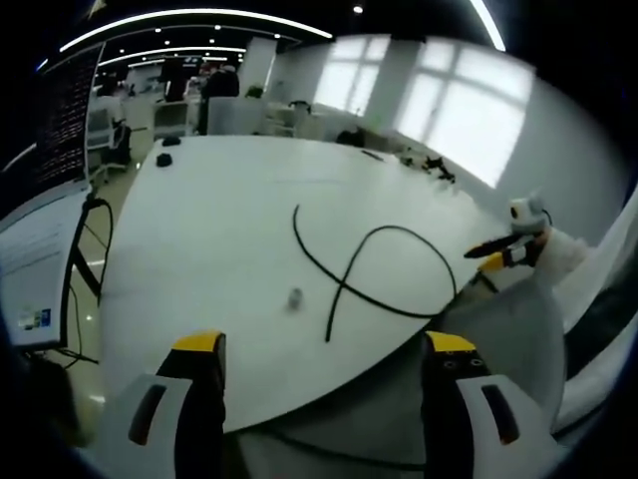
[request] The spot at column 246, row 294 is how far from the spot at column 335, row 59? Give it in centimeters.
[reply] 424.8cm
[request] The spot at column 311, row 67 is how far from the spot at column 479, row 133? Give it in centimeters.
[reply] 354.1cm
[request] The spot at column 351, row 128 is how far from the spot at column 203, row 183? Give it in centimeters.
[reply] 181.2cm
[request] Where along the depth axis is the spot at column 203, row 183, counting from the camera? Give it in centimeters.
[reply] 52.7cm
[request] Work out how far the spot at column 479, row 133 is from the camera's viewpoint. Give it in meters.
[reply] 1.594m
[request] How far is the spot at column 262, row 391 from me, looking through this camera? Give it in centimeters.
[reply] 20.4cm
